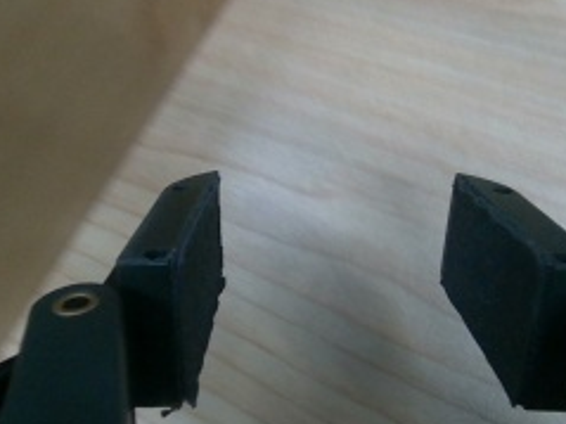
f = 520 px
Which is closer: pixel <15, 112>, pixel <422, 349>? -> Pixel <15, 112> is closest.
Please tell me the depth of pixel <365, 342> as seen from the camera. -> The camera is 12.4 centimeters from pixel <365, 342>.
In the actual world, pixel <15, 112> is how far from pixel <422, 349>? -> About 10.3 centimeters apart.
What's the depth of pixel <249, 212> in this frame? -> Depth: 13.8 centimeters.
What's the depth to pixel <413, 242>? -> The camera is 13.3 centimeters from pixel <413, 242>.
